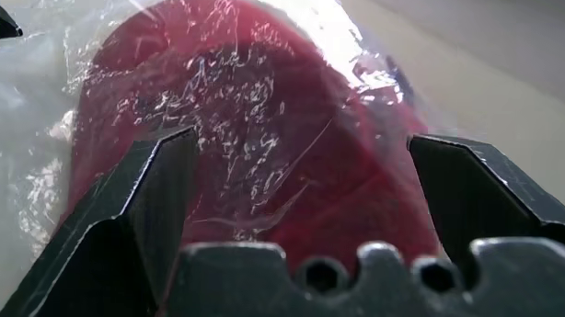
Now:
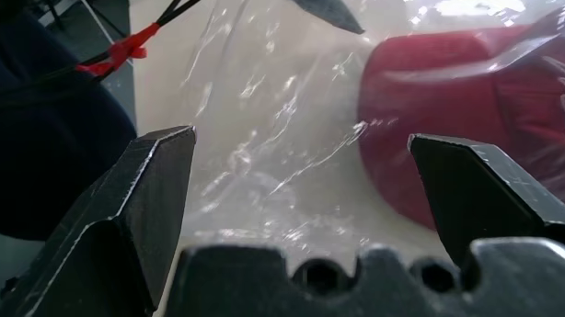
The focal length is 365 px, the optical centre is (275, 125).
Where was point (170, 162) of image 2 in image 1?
on the gripper
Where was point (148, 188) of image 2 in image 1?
on the gripper
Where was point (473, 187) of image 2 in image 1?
on the gripper
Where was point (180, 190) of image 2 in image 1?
on the gripper
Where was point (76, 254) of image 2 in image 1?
on the gripper
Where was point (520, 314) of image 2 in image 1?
on the gripper
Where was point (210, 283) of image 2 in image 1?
on the gripper
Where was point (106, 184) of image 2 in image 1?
on the gripper
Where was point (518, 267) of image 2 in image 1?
on the gripper
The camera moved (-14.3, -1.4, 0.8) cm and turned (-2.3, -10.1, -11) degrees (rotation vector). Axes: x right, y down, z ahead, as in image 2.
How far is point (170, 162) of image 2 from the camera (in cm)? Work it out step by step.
Same point in image 1: it moves with the camera, so can't triangulate
Depth by eye ≈ 8.1 cm
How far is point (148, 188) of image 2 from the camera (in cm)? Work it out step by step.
Same point in image 1: it moves with the camera, so can't triangulate
Depth by eye ≈ 6.7 cm
